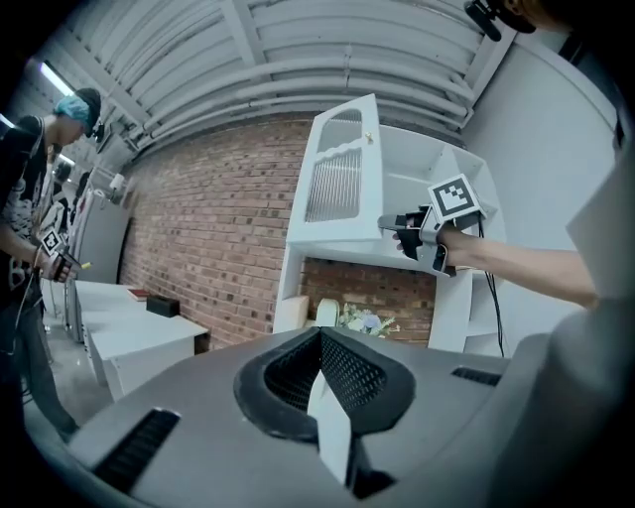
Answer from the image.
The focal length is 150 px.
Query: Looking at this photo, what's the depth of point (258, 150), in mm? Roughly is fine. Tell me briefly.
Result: About 971mm from the camera.
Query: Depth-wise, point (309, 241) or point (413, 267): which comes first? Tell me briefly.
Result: Pretty sure it's point (309, 241).
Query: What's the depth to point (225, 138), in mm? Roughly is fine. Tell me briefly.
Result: Approximately 1050mm.
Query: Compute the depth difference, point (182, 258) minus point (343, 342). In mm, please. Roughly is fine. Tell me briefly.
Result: By about 776mm.
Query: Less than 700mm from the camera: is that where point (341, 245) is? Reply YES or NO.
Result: YES.
